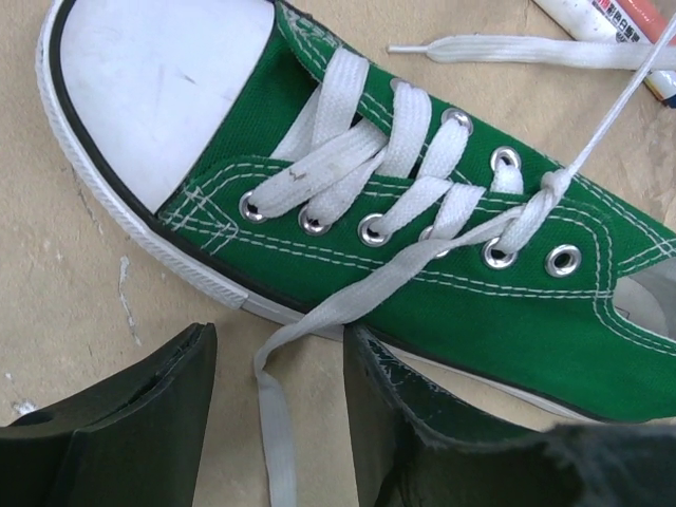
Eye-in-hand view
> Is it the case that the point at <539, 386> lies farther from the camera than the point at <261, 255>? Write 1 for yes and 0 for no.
1
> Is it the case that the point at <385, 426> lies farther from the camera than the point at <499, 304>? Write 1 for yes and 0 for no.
0
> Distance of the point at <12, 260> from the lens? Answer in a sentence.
As far as I can tell, the point at <12, 260> is 13.6 cm from the camera.
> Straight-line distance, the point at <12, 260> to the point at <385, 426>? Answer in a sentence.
The distance from the point at <12, 260> to the point at <385, 426> is 12.8 cm.
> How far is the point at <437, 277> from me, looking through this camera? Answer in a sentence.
The estimated depth of the point at <437, 277> from the camera is 13.3 cm.
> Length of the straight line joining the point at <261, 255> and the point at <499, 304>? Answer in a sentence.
From the point at <261, 255> to the point at <499, 304> it is 7.2 cm.
